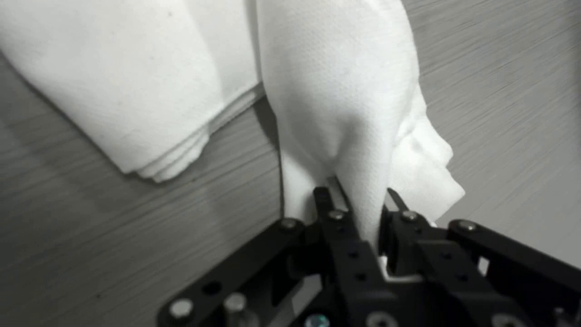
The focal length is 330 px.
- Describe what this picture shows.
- A black gripper is at a piece of white cloth, with another white cloth beside it on a grey, streaked surface.
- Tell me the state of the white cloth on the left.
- Folded in layers
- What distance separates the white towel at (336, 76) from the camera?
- approximately 13 cm
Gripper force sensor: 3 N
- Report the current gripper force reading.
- The gripper force reading is 3 N.
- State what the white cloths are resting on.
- The white cloths are on a grey surface with fine streaks.
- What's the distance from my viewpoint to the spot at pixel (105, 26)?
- approximately 12 cm
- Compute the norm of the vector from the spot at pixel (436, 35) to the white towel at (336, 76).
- approximately 13 cm
